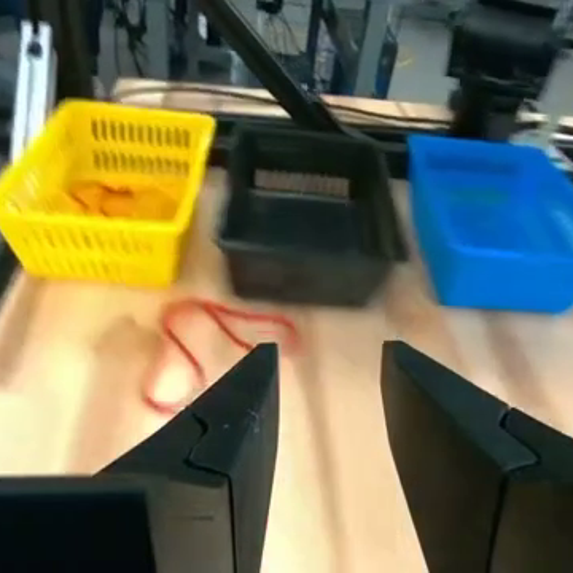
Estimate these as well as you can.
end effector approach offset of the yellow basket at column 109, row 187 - 29.5 centimetres
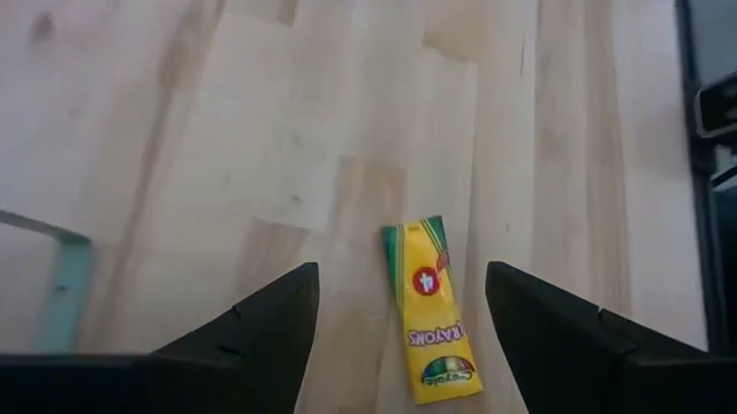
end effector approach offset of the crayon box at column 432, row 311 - 6.9 centimetres
